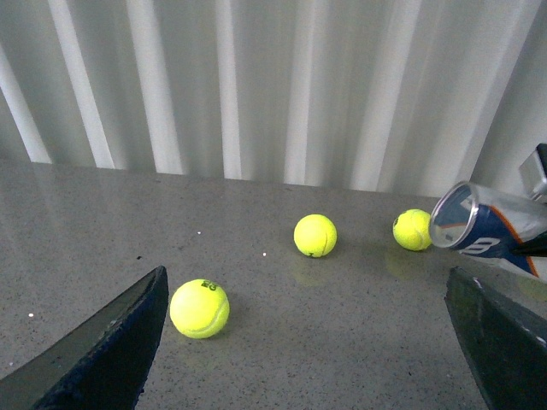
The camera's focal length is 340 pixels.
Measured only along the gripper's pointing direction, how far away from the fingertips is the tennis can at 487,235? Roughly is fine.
19 centimeters
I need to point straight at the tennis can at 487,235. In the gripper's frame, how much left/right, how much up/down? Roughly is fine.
20 centimeters to the right, then 12 centimeters down
